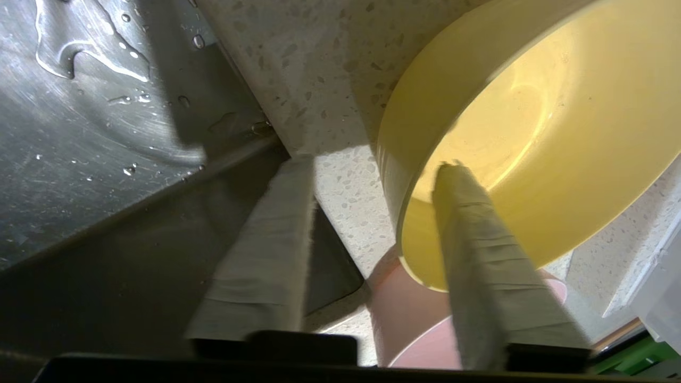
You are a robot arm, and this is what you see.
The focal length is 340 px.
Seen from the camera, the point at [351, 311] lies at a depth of 0.232m.
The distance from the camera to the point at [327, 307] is 0.237m.
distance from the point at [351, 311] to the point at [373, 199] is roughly 0.100m
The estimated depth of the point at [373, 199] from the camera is 0.169m.
